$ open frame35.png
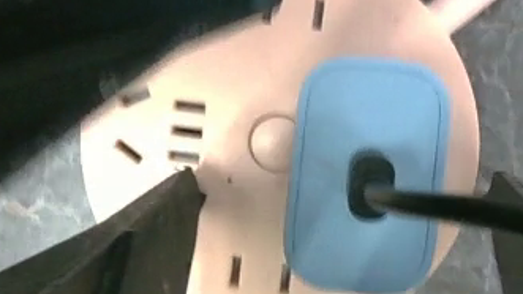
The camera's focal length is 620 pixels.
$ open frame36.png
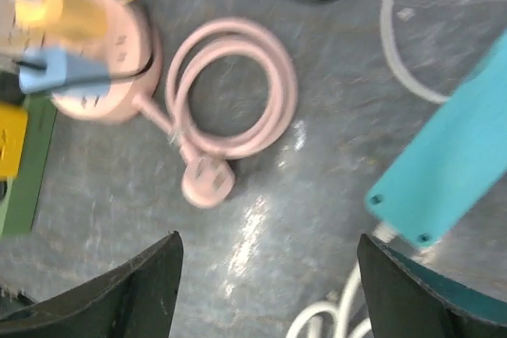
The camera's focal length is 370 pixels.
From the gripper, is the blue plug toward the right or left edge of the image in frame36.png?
left
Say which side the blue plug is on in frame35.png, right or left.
right
